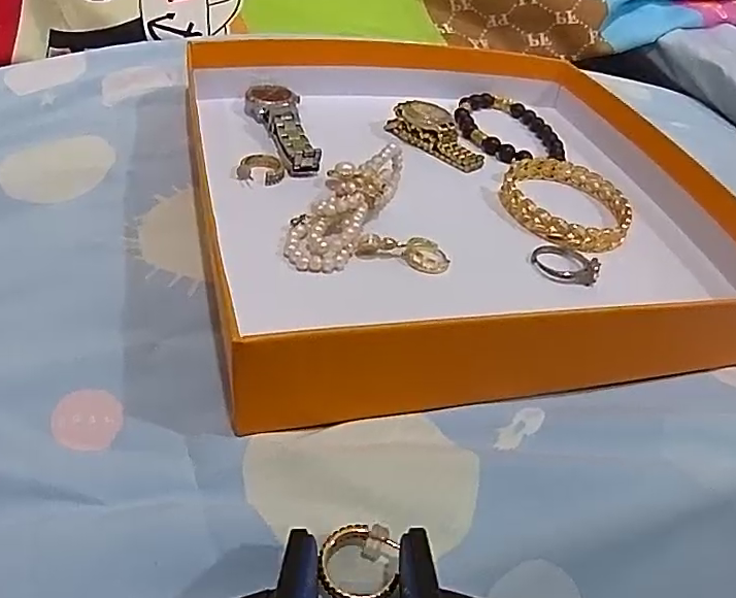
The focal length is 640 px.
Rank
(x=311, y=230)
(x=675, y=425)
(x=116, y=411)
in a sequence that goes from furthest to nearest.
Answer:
(x=311, y=230), (x=675, y=425), (x=116, y=411)

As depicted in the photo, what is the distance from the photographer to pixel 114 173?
22.8 centimetres

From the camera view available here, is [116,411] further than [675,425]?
No

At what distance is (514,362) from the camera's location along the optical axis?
0.156 meters

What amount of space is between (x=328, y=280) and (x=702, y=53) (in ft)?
1.372

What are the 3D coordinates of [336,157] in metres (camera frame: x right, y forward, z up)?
(-0.013, 0.257, 0.058)

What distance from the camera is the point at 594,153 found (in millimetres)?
306

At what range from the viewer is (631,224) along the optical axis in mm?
256

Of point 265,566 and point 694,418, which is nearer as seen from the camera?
point 265,566

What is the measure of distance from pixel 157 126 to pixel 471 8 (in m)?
0.303

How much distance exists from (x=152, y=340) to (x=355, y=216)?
0.259 ft

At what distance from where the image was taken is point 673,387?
0.182 metres

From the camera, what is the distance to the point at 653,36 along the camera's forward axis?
1.514ft

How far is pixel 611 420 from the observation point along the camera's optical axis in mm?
168

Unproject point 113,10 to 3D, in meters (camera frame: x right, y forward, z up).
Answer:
(-0.161, 0.360, 0.192)

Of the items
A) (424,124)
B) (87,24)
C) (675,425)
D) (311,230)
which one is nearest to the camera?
(675,425)

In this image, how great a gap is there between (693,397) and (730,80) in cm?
35.4

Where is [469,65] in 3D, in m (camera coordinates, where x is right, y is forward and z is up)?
(0.053, 0.318, 0.124)

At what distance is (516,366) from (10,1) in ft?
1.309

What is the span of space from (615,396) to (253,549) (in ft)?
0.367

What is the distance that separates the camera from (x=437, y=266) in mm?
208

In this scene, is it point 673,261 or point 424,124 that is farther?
point 424,124

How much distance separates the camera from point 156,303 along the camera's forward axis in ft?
0.587
